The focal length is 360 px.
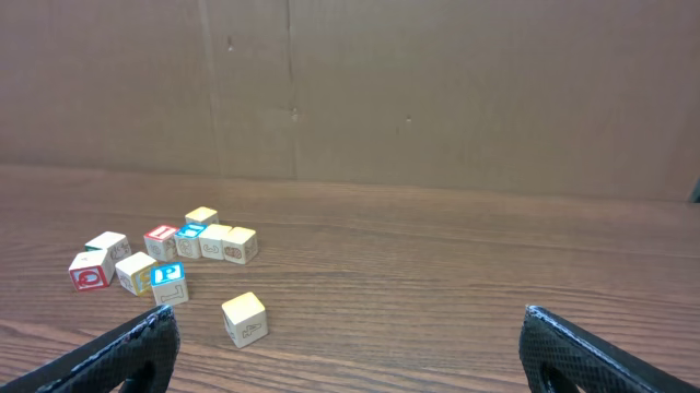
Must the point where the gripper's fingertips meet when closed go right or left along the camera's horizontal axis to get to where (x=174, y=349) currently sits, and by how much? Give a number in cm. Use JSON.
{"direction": "left", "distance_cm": 4.6}

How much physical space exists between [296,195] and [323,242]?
15.0 cm

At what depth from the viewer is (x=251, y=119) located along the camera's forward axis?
60.9 centimetres

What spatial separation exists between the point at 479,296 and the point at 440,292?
1.61 inches

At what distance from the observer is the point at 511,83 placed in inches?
20.83

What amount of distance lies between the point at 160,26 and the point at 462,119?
0.51 m

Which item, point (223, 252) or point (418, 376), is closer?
point (418, 376)

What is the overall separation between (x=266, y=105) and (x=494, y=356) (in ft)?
1.60

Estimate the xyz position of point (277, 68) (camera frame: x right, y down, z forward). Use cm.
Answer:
(-11.1, -20.3, 56.5)

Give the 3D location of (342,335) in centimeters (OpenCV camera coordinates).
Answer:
(-0.4, 13.0, 32.6)

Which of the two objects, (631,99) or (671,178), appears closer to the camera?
(631,99)

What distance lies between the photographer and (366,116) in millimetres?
578

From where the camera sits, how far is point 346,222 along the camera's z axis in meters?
0.52

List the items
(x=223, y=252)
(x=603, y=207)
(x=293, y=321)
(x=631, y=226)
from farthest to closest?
1. (x=603, y=207)
2. (x=631, y=226)
3. (x=223, y=252)
4. (x=293, y=321)

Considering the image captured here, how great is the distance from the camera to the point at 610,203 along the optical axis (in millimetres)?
576

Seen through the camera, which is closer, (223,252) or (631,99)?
(223,252)

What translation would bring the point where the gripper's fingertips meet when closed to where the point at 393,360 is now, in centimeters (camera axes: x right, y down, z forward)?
(4.0, 10.7, 20.7)

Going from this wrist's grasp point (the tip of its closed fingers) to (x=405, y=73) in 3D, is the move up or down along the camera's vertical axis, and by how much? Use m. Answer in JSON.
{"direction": "up", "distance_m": 0.221}

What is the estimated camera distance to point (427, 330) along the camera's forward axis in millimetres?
333

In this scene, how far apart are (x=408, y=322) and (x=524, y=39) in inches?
16.82

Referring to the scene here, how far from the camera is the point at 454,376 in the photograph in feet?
0.95

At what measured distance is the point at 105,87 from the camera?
627mm

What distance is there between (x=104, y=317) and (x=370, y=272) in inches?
10.78

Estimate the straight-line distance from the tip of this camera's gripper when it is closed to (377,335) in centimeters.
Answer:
25.2

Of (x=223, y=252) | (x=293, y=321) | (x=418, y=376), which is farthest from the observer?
(x=223, y=252)

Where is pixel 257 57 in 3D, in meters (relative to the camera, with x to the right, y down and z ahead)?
(-0.142, -0.219, 0.562)

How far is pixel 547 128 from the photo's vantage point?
551 millimetres
